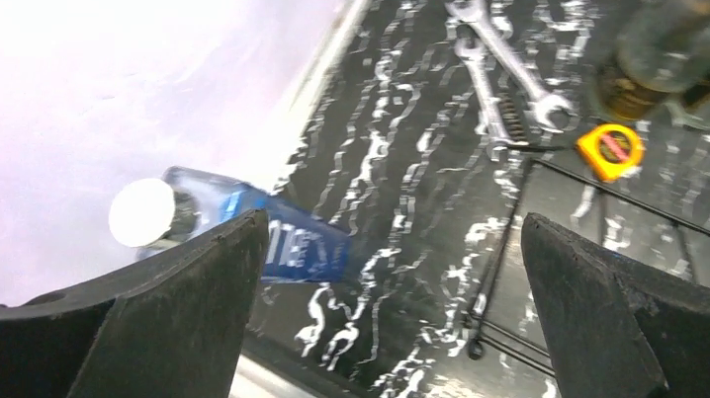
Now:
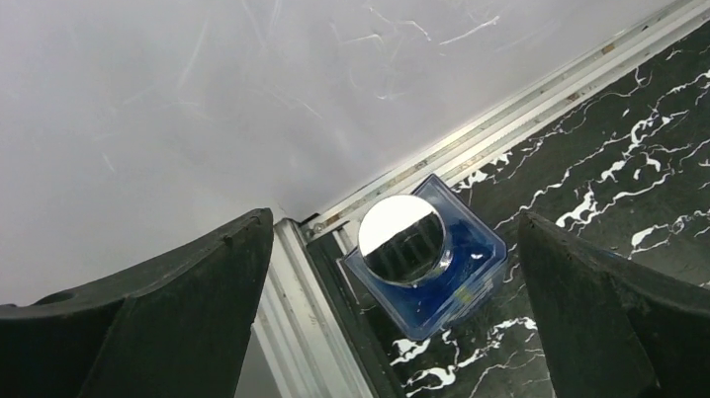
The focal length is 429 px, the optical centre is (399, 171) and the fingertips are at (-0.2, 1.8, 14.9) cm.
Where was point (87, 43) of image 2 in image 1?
out of view
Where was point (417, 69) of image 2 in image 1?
[174, 111]
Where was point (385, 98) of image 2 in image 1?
[161, 148]
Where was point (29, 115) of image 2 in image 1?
out of view
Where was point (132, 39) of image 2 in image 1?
out of view
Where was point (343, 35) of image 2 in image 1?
[73, 112]
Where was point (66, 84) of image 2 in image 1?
out of view
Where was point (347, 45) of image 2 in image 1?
[85, 119]
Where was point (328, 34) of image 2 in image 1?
[55, 118]
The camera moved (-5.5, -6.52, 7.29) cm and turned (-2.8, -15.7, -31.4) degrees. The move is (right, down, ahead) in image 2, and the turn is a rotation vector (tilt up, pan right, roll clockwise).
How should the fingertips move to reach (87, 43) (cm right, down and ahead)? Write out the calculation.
Match in image 1: out of view, so can't triangulate
Depth ≈ 20.9 cm
Right of the camera ≈ -15.4 cm
Down from the camera ≈ -6.3 cm
Offset = (right, down, depth) - fingertips = (-15.4, -6.3, 20.9) - (-0.2, 1.8, 14.9) = (-15.2, -8.1, 6.0) cm
Between the fingers? no
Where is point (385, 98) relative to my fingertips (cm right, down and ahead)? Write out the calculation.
Match in image 1: (161, 148)
Lens distortion: small
Corrected for the turn = (161, 148) rotated by (2.8, 15.7, 31.4) degrees = (337, 50)
Parallax in x = 337 - 385 = -48 px
Pixels from centre = 337 - 399 = -62 px
Depth = (focal length · move right - pixels from centre · move ahead) / parallax = (429 · (-5.5) - (-62) · 7.29) / (-48) = (-2359.5 - (-451.98)) / (-48) = -1907.52 / (-48) = 39.7 cm
Right of the camera = (x - centre x) · depth / focal length = (385 - 399) · 39.7 / 429 = -1.3 cm
Down from the camera = (y - centre y) · depth / focal length = (98 - 171) · 39.7 / 429 = -6.8 cm
Offset = (right, down, depth) - fingertips = (-1.3, -6.8, 39.7) - (-0.2, 1.8, 14.9) = (-1.1, -8.6, 24.8) cm
Between the fingers? no
